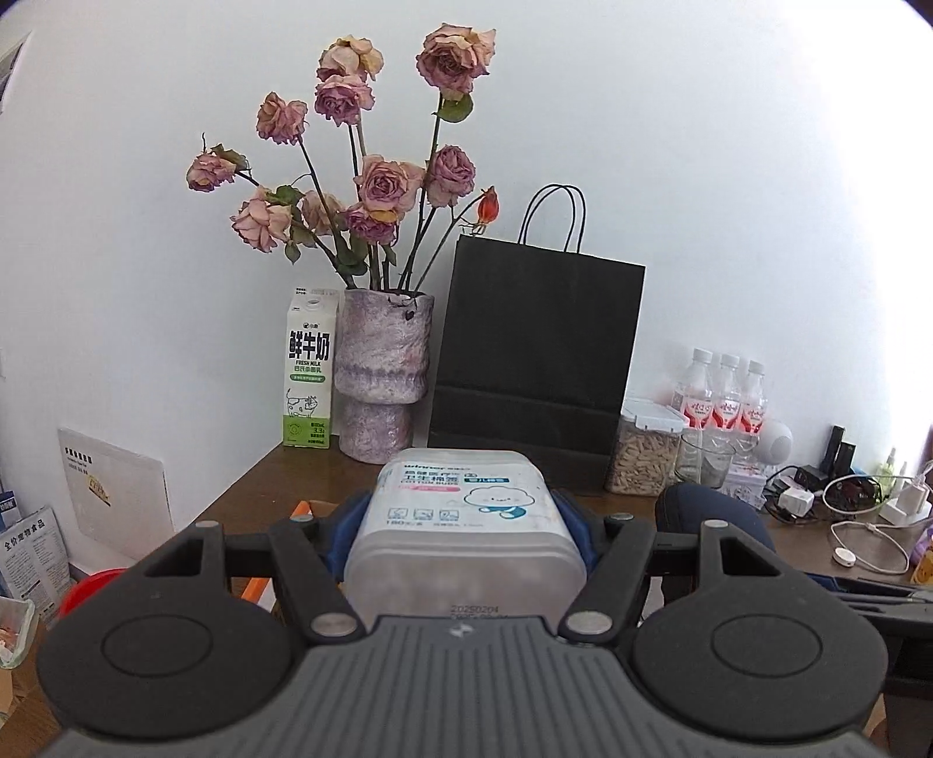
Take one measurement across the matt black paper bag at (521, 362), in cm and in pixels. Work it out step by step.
Actual span ≈ 25.4 cm
Endpoints: (441, 348), (625, 380)
Span in pixels = √((625 − 441)² + (380 − 348)²) = 187 px
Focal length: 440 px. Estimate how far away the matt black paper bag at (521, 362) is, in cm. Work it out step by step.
Distance = focal length × actual span ÷ span in pixels = 440 × 25.4 ÷ 187 = 59.8 cm
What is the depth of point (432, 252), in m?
0.637
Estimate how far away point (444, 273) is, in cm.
64.8
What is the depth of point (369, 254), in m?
0.542
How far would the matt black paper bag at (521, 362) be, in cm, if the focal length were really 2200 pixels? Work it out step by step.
Distance = focal length × actual span ÷ span in pixels = 2200 × 25.4 ÷ 187 = 298.8 cm
